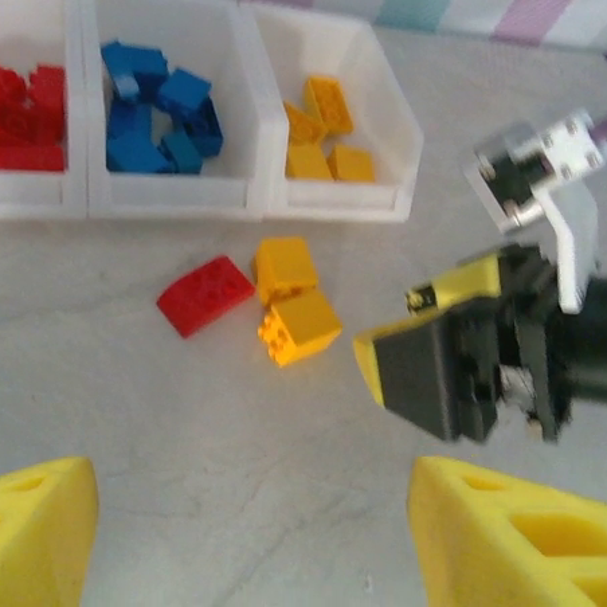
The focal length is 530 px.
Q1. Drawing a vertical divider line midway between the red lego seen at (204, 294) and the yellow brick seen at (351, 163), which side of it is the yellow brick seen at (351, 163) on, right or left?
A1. right

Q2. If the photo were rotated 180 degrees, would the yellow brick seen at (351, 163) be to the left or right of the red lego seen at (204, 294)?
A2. left

